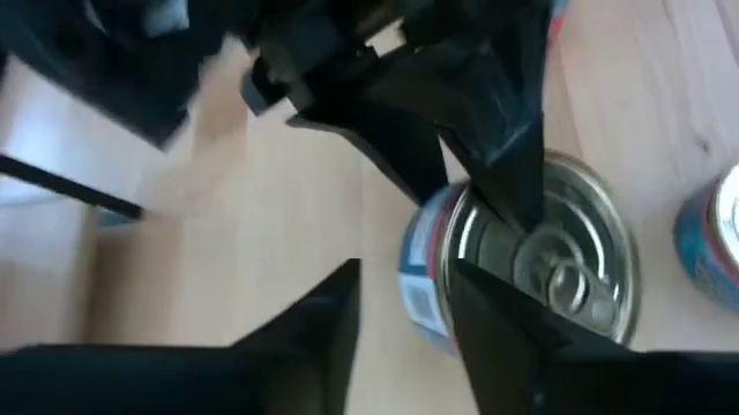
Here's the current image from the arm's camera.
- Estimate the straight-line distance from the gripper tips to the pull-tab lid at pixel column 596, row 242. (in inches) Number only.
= 3.1
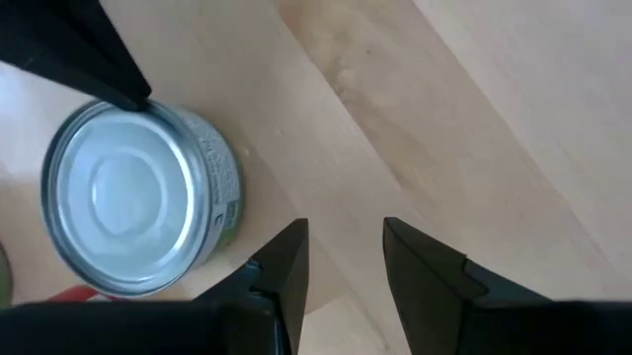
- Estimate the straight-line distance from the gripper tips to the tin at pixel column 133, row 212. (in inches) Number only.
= 3.2
